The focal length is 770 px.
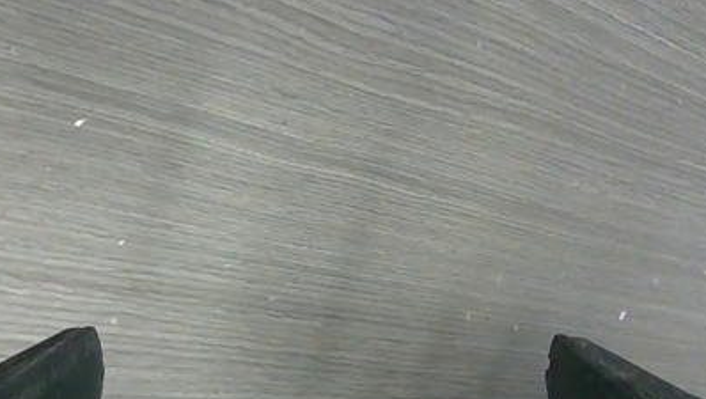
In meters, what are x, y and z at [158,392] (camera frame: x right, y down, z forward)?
(-0.077, 0.077, 0.298)

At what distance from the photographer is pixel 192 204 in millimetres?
286

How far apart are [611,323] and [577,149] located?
112mm

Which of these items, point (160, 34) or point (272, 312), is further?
point (272, 312)

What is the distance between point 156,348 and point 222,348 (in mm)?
28

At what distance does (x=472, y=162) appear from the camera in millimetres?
349

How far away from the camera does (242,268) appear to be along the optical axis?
303 millimetres

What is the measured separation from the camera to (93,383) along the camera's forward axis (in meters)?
0.14

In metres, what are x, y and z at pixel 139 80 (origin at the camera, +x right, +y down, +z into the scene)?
(-0.074, -0.041, 0.265)

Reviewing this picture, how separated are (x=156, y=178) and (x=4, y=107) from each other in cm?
5.6

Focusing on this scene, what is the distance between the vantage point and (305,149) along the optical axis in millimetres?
305

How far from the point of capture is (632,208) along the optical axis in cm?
41.3

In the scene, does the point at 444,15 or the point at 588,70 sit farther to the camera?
the point at 588,70

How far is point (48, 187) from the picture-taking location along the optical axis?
0.26m

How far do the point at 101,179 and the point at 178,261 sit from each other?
1.70 inches

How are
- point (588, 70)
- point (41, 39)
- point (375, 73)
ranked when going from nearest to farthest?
point (41, 39) < point (375, 73) < point (588, 70)

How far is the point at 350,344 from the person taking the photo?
34.0cm

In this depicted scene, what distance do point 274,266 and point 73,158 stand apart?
91 mm

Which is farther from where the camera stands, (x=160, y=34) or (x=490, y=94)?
(x=490, y=94)

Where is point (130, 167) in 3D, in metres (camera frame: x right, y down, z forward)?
(-0.079, -0.011, 0.271)

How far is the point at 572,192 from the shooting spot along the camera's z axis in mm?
387

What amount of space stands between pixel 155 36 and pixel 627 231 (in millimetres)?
273

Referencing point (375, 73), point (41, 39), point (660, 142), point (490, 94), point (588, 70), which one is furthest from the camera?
point (660, 142)
